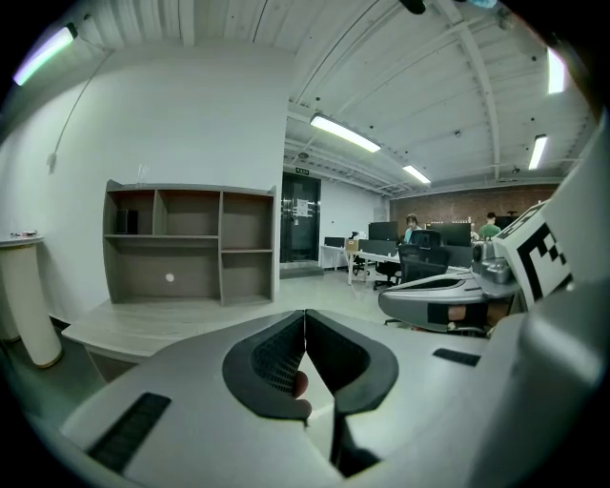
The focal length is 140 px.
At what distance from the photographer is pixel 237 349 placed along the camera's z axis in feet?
0.18

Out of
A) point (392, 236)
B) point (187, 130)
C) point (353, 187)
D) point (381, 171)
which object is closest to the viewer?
point (187, 130)

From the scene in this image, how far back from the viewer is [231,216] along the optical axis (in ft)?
2.30

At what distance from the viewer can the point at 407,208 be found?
441.6 cm

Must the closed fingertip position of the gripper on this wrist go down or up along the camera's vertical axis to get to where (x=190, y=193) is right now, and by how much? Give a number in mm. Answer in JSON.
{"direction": "up", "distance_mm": 277}

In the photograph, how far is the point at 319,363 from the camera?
0.281ft

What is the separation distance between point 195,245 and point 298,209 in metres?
3.24

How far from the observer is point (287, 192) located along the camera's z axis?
3.57 metres

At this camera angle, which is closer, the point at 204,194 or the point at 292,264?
the point at 204,194

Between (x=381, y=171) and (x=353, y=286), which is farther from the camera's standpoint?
(x=381, y=171)

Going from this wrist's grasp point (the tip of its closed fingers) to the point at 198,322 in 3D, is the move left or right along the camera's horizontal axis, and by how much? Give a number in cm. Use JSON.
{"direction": "left", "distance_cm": 41.2}

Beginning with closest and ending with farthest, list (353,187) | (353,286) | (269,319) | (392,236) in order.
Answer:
(269,319) → (392,236) → (353,286) → (353,187)

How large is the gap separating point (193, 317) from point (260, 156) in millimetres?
883

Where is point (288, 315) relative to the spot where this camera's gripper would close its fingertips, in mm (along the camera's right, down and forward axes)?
(-18, 1, -12)

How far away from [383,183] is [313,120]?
369.1cm

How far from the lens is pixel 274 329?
78mm

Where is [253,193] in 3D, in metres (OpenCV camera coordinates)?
(-0.230, -0.222, 0.629)

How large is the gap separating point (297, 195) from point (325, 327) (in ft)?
12.50

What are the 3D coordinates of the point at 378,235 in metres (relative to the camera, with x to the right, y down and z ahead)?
(1.344, -0.106, 2.370)

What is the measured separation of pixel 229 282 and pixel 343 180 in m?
4.00

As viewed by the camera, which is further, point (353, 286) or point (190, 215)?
point (353, 286)

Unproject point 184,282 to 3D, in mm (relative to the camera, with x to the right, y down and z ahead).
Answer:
(-619, 214, 615)

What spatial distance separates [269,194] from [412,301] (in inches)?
26.40

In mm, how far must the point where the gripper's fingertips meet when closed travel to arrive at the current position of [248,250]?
584

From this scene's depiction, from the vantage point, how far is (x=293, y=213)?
12.018ft

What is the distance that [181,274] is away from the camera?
0.61 meters

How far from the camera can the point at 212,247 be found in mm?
665
